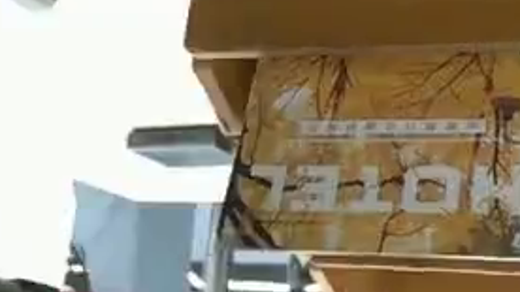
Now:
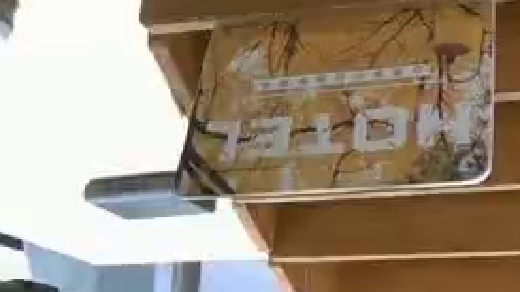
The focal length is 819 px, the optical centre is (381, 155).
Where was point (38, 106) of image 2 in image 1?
[82, 63]
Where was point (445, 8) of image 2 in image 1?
[505, 56]
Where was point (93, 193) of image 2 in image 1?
[135, 141]
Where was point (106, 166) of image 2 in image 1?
[147, 120]
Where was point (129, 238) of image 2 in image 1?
[170, 180]
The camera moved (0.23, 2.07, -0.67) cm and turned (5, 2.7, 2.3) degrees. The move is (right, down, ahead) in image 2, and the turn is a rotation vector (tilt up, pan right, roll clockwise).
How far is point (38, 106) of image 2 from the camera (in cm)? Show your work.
Match in image 1: (82, 63)
Lens distortion: small
Corrected for the turn = (82, 63) rotated by (-5, -2.7, -2.3) degrees = (37, 147)
Disparity in y = 147 - 106 = 41 px
Pixels from centre = 147 - 155 = -8 px
Depth = (focal length · move down - pixels from centre · move ahead) / disparity = (819 · 2.07 - (-8) · (-0.67)) / 41 = (1695.33 - 5.36) / 41 = 1689.97 / 41 = 41.2 cm
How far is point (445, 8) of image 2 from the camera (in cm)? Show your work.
Match in image 1: (505, 56)
Lens distortion: small
Corrected for the turn = (505, 56) rotated by (-5, -2.7, -2.3) degrees = (462, 124)
Disparity in y = 124 - 8 = 116 px
Pixels from centre = 124 - 155 = -31 px
Depth = (focal length · move down - pixels from centre · move ahead) / disparity = (819 · 2.07 - (-31) · (-0.67)) / 116 = (1695.33 - 20.77) / 116 = 1674.56 / 116 = 14.4 cm
